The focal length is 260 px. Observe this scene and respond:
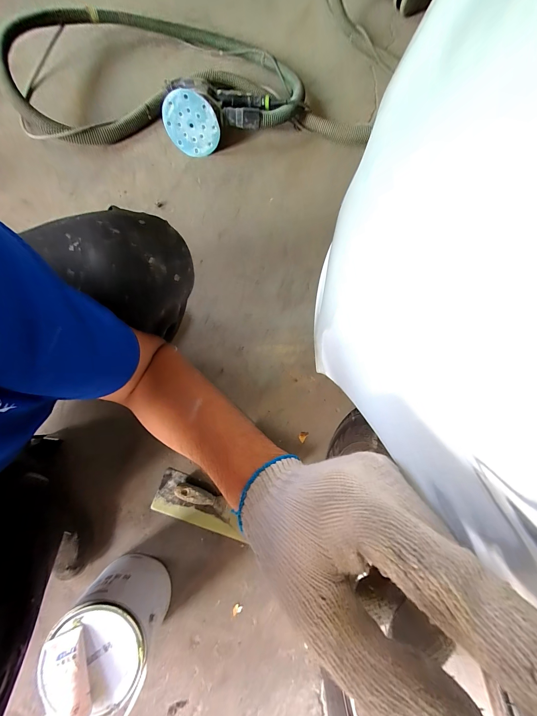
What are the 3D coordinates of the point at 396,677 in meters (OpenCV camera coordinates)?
(0.044, 0.109, 0.090)

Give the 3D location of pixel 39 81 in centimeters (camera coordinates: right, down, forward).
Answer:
(-68.6, -82.9, 79.2)

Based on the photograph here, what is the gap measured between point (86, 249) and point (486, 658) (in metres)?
0.335

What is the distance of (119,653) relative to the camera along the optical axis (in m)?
0.419

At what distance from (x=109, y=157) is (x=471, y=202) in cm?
88.0

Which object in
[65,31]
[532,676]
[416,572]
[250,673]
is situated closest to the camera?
[532,676]

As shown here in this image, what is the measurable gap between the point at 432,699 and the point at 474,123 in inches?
15.95

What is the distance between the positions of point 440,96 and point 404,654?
37.5cm

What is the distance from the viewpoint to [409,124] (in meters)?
0.244

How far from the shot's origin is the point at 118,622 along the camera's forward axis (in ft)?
1.404

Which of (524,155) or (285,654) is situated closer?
(524,155)

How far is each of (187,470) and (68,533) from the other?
9.65 inches

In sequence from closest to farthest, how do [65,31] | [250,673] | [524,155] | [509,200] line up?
[524,155]
[509,200]
[250,673]
[65,31]

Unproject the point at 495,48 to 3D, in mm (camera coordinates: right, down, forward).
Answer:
(179, -244, 208)

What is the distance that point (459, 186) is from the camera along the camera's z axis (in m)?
0.306

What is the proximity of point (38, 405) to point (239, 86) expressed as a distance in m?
0.977

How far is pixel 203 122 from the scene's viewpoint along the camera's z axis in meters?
0.722

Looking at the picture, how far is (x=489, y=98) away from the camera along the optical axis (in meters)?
0.239

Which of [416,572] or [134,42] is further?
[134,42]

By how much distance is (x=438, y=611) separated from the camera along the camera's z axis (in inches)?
3.12

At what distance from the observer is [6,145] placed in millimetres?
740

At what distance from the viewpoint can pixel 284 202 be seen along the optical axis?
794mm

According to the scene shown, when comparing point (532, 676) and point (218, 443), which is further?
point (218, 443)
